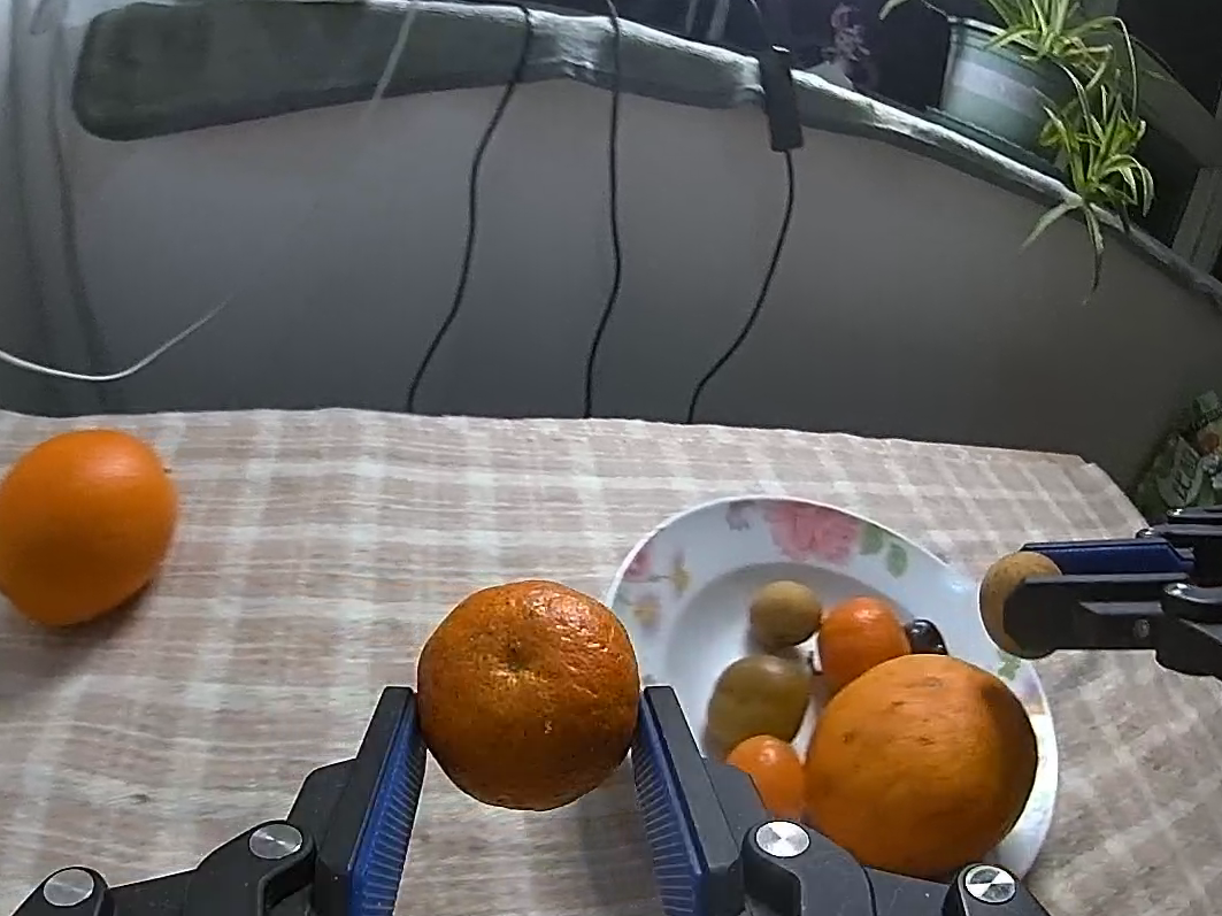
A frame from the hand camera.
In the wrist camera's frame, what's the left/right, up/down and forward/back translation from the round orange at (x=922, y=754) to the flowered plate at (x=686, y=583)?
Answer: left 1.8 inches, up 1.5 inches and forward 3.6 inches
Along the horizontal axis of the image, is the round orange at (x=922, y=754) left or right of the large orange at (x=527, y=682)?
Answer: right
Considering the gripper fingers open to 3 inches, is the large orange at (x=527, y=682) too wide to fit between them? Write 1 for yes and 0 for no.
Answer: 0
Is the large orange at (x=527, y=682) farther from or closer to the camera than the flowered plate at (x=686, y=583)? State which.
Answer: closer
